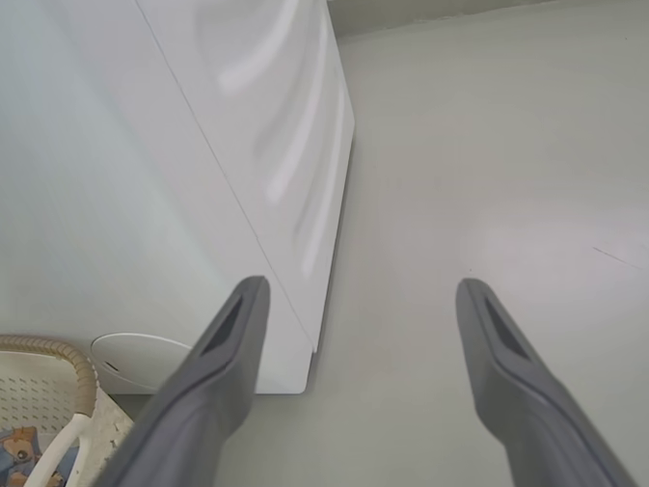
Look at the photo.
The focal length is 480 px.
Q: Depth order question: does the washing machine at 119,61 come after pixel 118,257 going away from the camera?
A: Nope.
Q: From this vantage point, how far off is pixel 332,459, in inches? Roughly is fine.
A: ~16 inches.
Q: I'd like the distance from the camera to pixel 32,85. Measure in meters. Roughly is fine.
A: ~0.21 meters.
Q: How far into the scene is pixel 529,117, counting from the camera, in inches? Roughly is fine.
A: ~25 inches.
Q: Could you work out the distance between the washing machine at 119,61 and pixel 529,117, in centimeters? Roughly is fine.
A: ~57 centimeters.
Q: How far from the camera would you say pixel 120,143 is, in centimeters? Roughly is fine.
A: ~23 centimeters.
